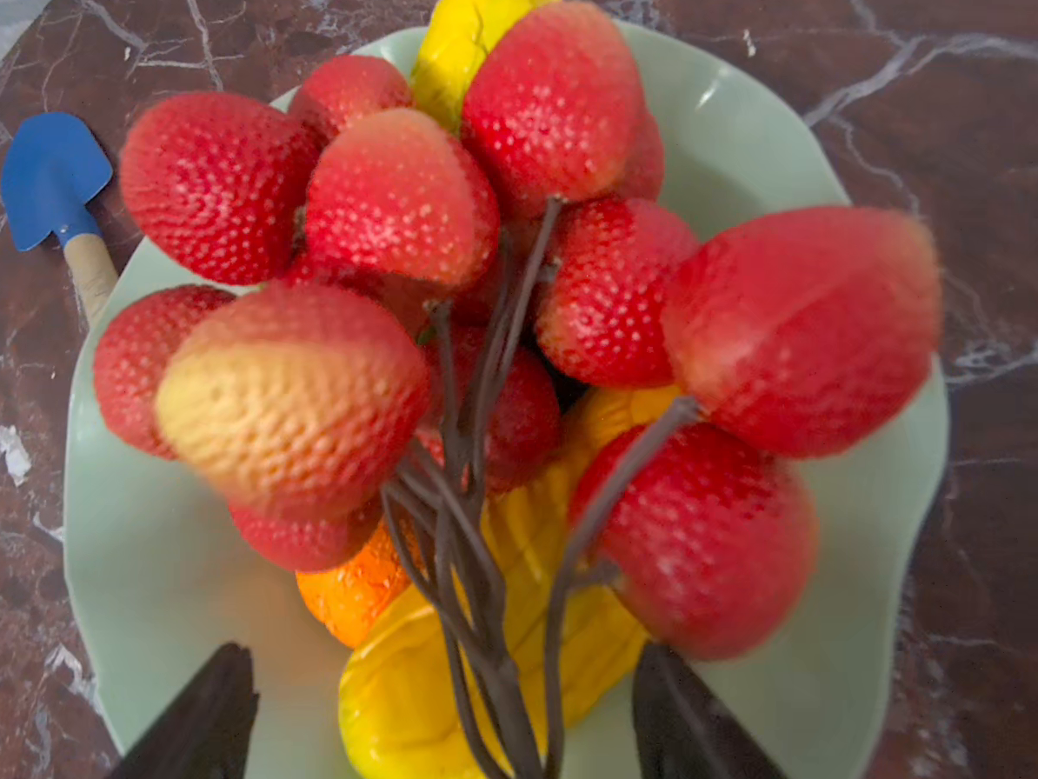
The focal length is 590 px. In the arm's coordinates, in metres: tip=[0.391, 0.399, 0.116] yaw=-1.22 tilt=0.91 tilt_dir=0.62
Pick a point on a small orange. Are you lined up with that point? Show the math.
Small orange: at (350, 594)
Going straight down, the gripper lands at: (533, 633)
Offset right in the picture ≈ -0.042 m
Offset up in the picture ≈ 0.011 m
Picture right, in the arm's axes = (cos(yaw), sin(yaw)) = (cos(-1.22), sin(-1.22)) = (0.344, -0.939)
Picture up, in the arm's axes = (-sin(yaw), cos(yaw)) = (0.939, 0.344)
Move = offset right × picture right + offset up × picture up = -0.042 × (0.344, -0.939) + 0.011 × (0.939, 0.344) = (-0.004, 0.043) m
New position = tip + move = (0.391, 0.399) + (-0.004, 0.043) = (0.387, 0.442) m
Distance to move = √((-0.004)² + 0.043²) = 0.043 m
Lined up (within 0.02 m)? 0.043 ≥ 0.02, so no
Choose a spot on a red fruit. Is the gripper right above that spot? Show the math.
Red fruit: at (802, 303)
Going straight down, the gripper lands at: (533, 633)
Offset right in the picture ≈ 0.061 m
Offset up in the picture ≈ 0.047 m
Picture right, in the arm's axes = (cos(yaw), sin(yaw)) = (cos(-1.22), sin(-1.22)) = (0.344, -0.939)
Picture up, in the arm's axes = (-sin(yaw), cos(yaw)) = (0.939, 0.344)
Move = offset right × picture right + offset up × picture up = 0.061 × (0.344, -0.939) + 0.047 × (0.939, 0.344) = (0.065, -0.041) m
New position = tip + move = (0.391, 0.399) + (0.065, -0.041) = (0.456, 0.358) m
Distance to move = √(0.065² + (-0.041)²) = 0.077 m
Lined up (within 0.02 m)? 0.077 ≥ 0.02, so no
